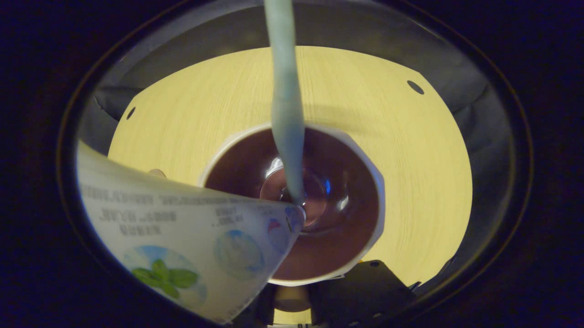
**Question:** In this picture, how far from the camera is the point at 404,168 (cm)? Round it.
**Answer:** 18 centimeters

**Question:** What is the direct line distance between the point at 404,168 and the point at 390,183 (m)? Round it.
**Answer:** 0.04 meters

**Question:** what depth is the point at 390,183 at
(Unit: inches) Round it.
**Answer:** 7 inches

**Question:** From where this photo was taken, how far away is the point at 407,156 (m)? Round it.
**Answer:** 0.18 meters

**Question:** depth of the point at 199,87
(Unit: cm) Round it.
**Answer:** 22 centimeters

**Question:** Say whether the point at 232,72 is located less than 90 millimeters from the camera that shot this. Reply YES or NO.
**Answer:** NO

